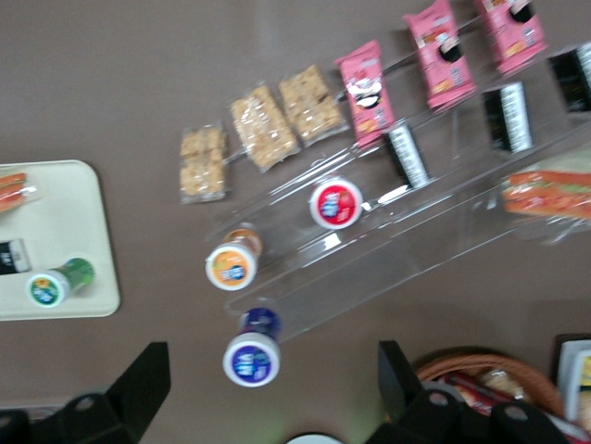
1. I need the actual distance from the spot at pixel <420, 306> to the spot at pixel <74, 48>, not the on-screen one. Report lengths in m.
0.673m
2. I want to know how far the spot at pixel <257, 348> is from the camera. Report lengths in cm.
About 36.5cm from the camera.
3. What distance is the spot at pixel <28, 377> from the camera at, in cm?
Estimated at 65.7cm.
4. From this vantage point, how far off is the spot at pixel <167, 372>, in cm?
Approximately 13.7cm.
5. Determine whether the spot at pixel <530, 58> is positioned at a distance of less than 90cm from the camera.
yes
